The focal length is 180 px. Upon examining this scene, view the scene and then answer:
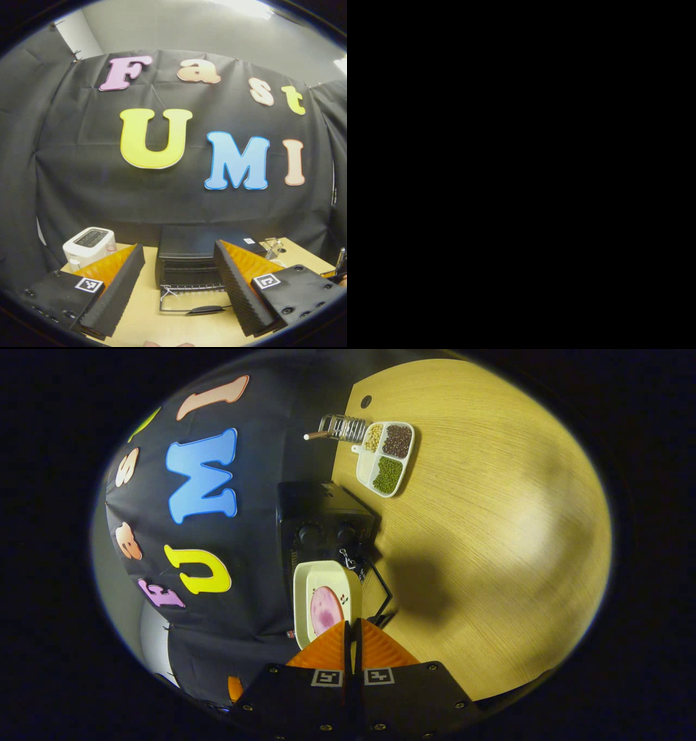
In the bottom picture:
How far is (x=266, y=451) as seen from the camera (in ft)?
1.328

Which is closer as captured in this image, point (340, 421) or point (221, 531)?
point (340, 421)

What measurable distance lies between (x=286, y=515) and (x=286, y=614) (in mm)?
764

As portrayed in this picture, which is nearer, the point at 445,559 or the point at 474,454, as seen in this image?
the point at 474,454

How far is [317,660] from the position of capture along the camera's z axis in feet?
0.265

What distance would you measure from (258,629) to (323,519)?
36.89 inches

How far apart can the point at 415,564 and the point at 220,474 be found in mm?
626

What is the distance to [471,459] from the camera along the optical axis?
0.138 metres

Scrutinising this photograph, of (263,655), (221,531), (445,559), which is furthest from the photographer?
(263,655)

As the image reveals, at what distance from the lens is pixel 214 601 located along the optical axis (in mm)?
631

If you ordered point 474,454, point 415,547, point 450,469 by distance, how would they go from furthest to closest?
point 415,547 → point 450,469 → point 474,454

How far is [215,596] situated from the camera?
0.622 metres

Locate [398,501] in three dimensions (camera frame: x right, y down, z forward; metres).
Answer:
(0.085, -0.091, 0.282)

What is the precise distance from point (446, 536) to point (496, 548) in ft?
0.239

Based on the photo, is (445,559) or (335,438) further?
(335,438)

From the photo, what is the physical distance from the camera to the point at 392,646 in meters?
0.094

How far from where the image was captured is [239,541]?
0.565 metres

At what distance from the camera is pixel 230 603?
0.671 m

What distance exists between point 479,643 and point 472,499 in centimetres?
20.8

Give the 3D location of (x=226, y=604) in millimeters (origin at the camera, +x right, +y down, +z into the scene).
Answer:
(-608, 315, 666)

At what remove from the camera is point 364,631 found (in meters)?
0.116

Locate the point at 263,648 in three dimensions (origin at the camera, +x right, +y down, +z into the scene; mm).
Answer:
(-522, 693, 795)

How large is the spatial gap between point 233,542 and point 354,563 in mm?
509
